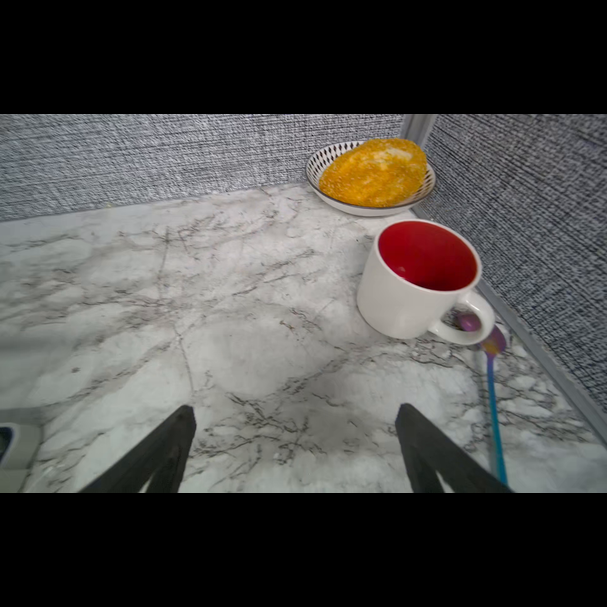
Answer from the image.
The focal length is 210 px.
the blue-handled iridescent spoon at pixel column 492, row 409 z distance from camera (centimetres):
18.1
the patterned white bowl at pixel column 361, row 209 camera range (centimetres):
31.1
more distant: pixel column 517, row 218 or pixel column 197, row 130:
pixel column 197, row 130
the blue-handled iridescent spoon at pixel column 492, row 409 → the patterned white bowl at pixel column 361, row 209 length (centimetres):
25.7
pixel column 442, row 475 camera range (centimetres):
6.8
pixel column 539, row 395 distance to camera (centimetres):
19.3
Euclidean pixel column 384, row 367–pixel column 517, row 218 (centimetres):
26.3
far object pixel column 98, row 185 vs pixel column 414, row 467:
pixel column 98, row 185
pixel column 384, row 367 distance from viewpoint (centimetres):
20.8
